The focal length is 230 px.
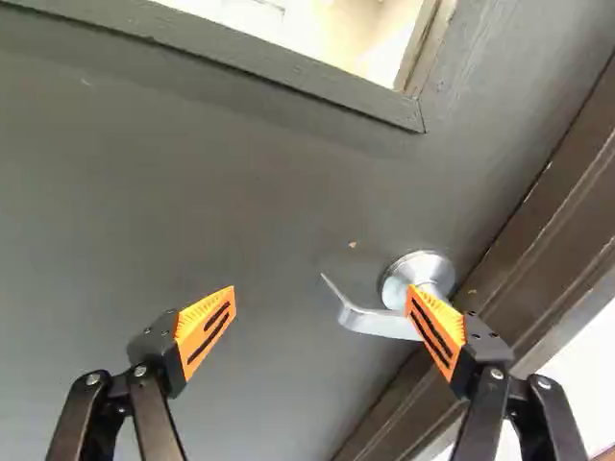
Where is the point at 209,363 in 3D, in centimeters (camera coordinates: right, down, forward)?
(-13.0, 15.3, 28.4)

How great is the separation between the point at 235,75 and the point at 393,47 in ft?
0.369

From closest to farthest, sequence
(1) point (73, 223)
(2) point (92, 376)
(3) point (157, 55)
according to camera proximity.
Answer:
(2) point (92, 376), (3) point (157, 55), (1) point (73, 223)

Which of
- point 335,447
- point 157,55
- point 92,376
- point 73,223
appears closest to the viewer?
point 92,376

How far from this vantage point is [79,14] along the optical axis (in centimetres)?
12.4

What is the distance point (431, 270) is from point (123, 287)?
0.311m

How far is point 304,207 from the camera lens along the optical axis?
0.674 feet

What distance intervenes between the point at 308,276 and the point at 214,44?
0.197 meters

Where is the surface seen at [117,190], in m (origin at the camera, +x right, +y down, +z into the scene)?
(-0.156, -0.039, 0.179)

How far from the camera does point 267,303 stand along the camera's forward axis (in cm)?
25.2

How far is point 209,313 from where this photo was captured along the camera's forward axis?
14.7cm

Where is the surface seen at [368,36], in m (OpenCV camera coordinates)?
(0.037, -0.141, 0.156)

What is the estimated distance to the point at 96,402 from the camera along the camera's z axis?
91 mm

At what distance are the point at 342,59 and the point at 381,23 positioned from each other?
3.4 cm

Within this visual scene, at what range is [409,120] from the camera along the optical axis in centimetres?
17.4

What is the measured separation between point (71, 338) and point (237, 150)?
276mm

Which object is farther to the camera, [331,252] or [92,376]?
[331,252]

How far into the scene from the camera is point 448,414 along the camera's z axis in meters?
0.272

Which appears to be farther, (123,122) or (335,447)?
(335,447)

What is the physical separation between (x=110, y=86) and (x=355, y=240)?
21.8 cm

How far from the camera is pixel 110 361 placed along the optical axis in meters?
0.262

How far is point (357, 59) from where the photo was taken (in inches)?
6.38
